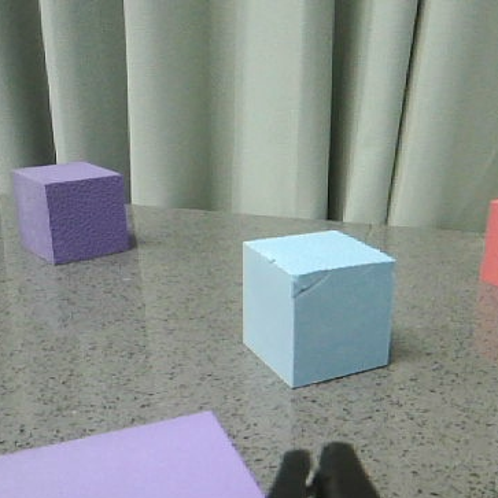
Q: will need to grip the lilac cube @ (x=72, y=202), how wide is it
Use centimetres.
A: 7.6 cm.
Q: From this photo, how wide is the blue block @ (x=316, y=288) in centimetres?
A: 8.1 cm.
Q: Camera-wise, the blue block @ (x=316, y=288) or the lilac cube @ (x=72, y=202), which is closer?
A: The blue block.
